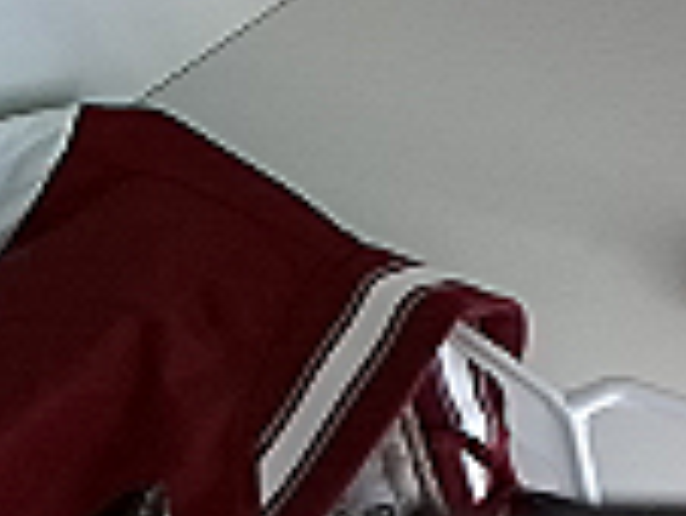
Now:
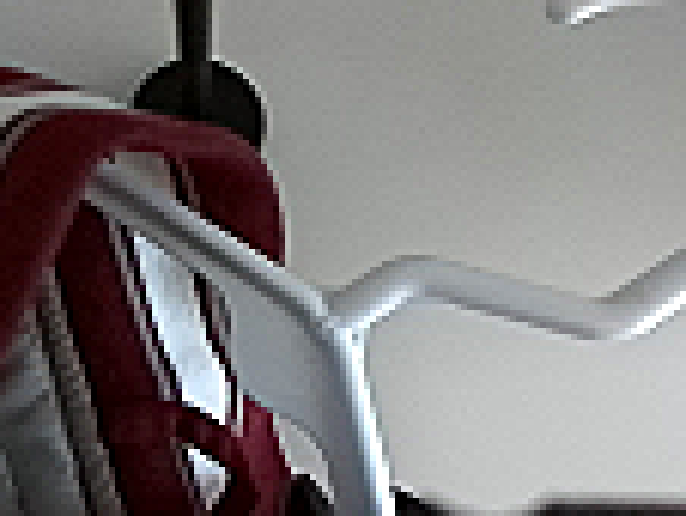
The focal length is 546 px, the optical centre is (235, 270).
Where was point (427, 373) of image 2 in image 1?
out of view
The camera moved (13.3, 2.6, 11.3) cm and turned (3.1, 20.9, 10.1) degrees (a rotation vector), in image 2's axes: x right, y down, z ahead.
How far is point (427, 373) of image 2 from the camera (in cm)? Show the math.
In image 1: out of view, so can't triangulate
Depth by eye: about 18.0 cm
